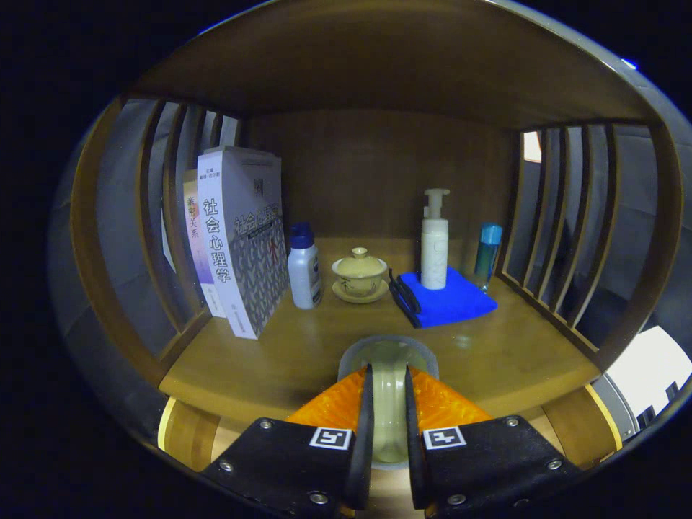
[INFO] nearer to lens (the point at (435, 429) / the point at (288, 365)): The point at (435, 429).
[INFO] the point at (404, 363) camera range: 132 millimeters.
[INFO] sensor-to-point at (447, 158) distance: 356 millimeters.
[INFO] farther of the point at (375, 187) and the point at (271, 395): The point at (375, 187).
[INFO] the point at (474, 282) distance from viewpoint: 359 millimeters.
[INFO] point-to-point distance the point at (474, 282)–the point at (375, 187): 255 millimeters.
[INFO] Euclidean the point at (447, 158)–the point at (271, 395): 470 millimeters.
